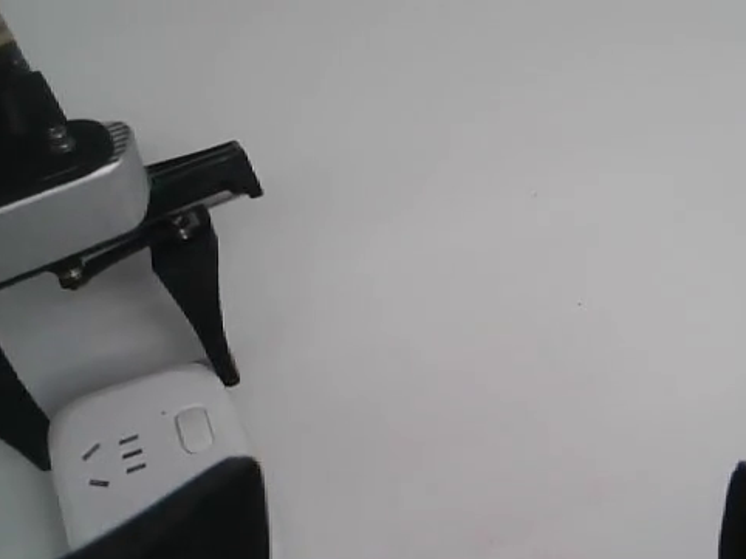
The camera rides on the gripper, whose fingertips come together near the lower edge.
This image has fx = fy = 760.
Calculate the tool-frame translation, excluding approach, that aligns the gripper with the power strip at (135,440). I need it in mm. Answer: Left by 141 millimetres, down by 73 millimetres.
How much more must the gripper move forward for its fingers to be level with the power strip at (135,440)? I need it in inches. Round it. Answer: Approx. 7 inches.
